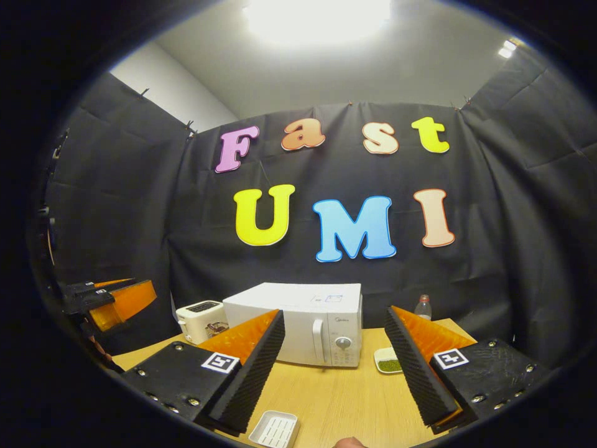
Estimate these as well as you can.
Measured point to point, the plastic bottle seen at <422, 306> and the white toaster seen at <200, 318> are 30 in apart.
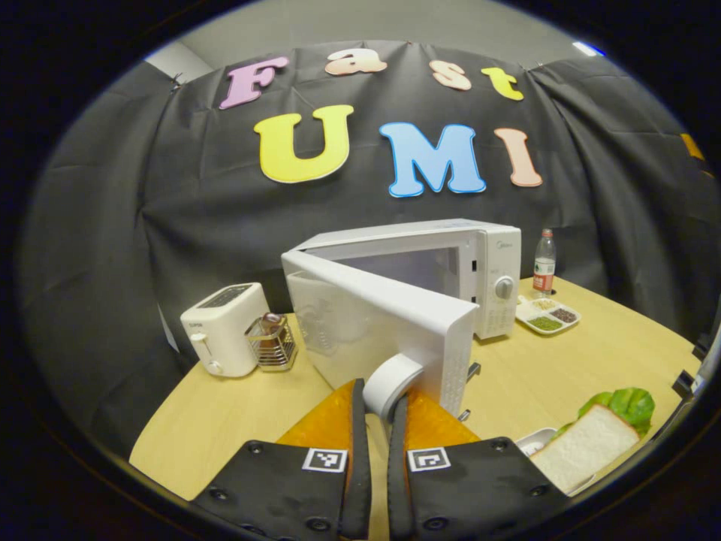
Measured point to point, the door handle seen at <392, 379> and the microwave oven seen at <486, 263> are 15 in apart.
